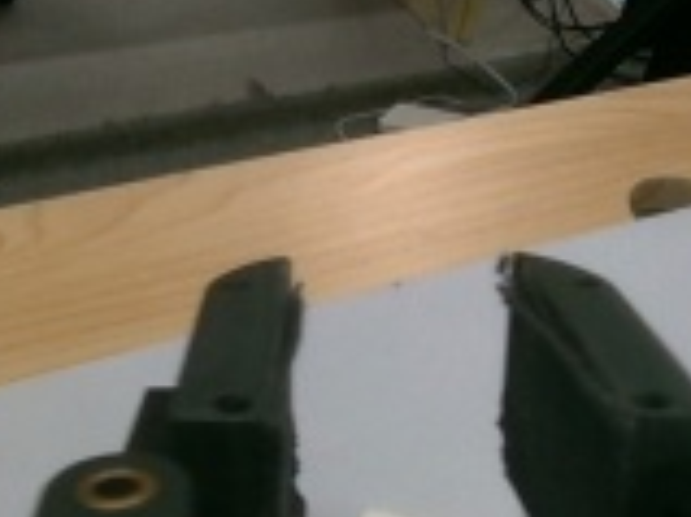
Which is nearer in depth, point x=54, y=410 or point x=332, y=206?
point x=54, y=410
camera to point x=49, y=271 distance pls
Round it.
roughly 0.31m
Does point x=667, y=106 appear closer to the camera than point x=554, y=49 in this picture?
yes
How far back from the lens is point x=141, y=102? Round it.
roughly 1.46m
Please tell me the depth of point x=428, y=301 as seen from the camera. Round it.
roughly 0.29m
Compute the norm of the vector from point x=49, y=271 to point x=141, y=102. Round it.
roughly 1.19m
How far is point x=332, y=206 located from point x=667, y=106? Round it.
roughly 0.18m
